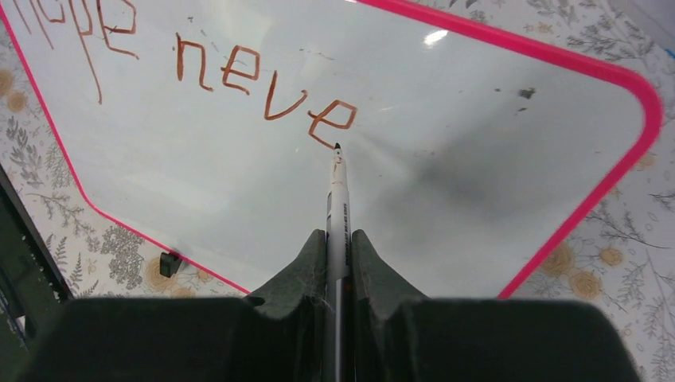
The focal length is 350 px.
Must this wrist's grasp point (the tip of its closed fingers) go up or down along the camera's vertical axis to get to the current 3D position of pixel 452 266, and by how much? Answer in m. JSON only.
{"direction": "down", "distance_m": 0.028}

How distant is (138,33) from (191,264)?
0.805 ft

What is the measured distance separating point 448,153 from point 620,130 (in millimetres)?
71

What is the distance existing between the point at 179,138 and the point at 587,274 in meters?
0.403

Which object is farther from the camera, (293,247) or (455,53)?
(293,247)

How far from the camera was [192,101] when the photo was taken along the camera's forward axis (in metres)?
0.232

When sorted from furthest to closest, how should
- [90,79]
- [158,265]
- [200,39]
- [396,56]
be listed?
[158,265], [90,79], [200,39], [396,56]

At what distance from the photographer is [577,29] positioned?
0.378m

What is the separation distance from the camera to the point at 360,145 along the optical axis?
19.8 cm

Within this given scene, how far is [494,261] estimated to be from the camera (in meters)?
0.209

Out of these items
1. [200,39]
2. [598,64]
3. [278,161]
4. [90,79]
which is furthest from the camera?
[90,79]

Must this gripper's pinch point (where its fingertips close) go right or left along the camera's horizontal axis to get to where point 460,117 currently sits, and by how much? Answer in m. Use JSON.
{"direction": "right", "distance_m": 0.058}

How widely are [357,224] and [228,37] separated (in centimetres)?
13.9

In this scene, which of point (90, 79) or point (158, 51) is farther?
point (90, 79)

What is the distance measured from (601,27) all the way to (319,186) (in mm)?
380

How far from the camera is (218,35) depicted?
7.64 inches

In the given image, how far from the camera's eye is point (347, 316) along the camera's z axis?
98 mm

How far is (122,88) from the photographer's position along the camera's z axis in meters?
0.255

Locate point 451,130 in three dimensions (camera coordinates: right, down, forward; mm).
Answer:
(55, -32, 171)

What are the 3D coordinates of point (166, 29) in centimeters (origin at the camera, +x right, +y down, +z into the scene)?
(-10.6, -10.1, 20.7)

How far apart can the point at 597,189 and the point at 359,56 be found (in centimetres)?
12.9

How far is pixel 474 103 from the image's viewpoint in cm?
15.9

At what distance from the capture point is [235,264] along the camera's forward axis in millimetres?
339

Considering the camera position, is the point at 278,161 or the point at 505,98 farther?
the point at 278,161

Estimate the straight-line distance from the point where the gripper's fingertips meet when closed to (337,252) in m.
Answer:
0.027

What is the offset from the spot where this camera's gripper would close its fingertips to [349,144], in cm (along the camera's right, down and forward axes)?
(0.6, -4.8, 5.1)

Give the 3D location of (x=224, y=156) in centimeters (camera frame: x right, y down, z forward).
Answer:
(-8.6, -2.8, 25.1)
